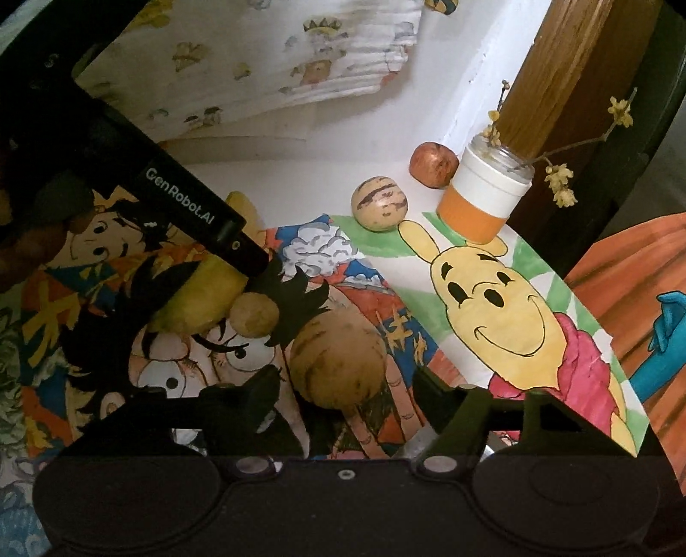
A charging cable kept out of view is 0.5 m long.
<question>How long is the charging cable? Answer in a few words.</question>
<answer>0.5 m</answer>
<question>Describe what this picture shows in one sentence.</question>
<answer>A black gripper reaches over a table covered with colourful cartoon pictures, where several fruits and a white-and-orange container of flowering twigs are set out.</answer>
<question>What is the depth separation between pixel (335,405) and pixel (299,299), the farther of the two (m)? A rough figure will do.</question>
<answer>0.07</answer>
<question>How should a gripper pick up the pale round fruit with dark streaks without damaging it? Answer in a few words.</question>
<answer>Grip its sides gently</answer>
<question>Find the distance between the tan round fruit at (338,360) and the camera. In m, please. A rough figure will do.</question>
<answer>0.15</answer>
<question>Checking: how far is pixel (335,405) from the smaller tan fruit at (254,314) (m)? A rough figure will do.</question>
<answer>0.07</answer>
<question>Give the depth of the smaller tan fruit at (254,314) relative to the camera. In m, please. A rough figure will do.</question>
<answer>0.18</answer>
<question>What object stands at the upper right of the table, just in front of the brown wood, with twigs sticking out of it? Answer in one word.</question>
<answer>Jar</answer>
